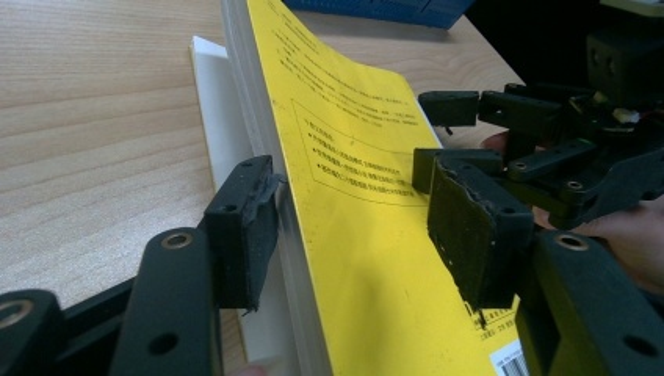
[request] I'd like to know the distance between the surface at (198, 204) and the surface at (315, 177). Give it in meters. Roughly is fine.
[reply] Approx. 0.05 metres
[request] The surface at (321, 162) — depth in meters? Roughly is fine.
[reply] Approx. 0.13 metres
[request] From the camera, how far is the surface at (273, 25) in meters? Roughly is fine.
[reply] Approx. 0.15 metres
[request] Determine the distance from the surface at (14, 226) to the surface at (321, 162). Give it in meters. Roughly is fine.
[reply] Approx. 0.10 metres
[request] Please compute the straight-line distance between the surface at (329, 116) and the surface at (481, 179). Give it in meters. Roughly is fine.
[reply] Approx. 0.09 metres
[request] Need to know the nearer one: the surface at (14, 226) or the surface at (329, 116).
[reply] The surface at (14, 226)
